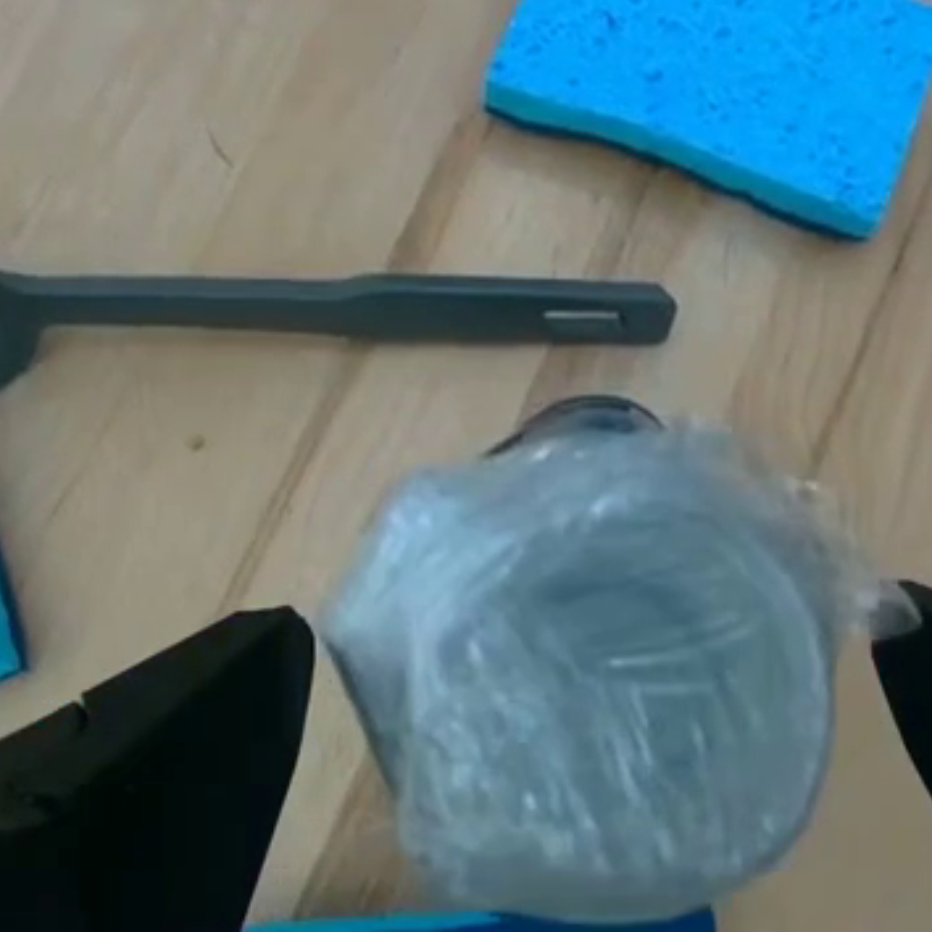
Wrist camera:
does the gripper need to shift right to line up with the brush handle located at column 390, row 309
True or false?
False

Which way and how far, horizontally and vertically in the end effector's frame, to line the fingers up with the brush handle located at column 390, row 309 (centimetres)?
left by 3.8; up by 2.1

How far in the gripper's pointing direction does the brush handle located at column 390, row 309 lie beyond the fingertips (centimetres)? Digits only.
10.8

